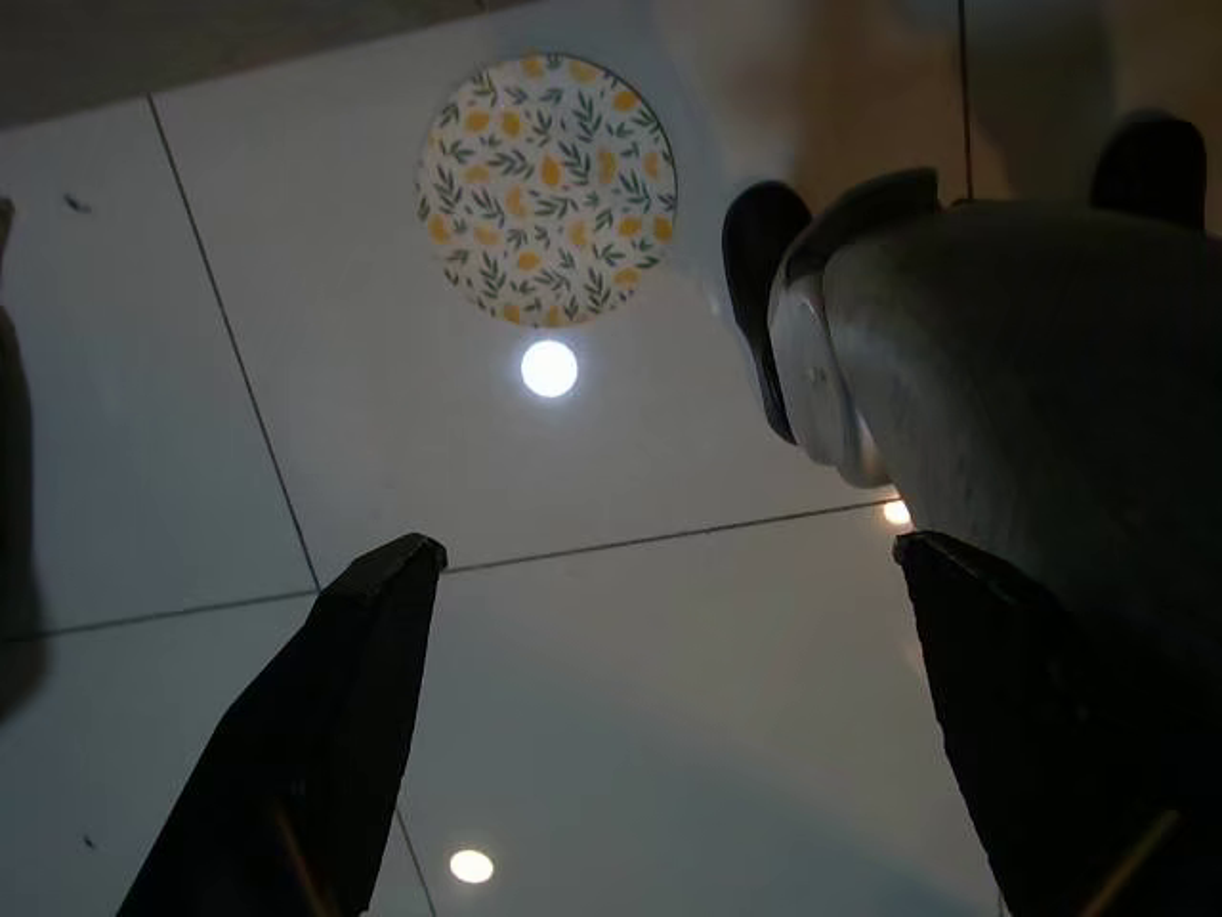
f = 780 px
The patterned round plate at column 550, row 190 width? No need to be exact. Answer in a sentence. It's about 20 cm across.
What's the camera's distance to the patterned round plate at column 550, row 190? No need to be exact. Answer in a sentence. It's 59 cm away.
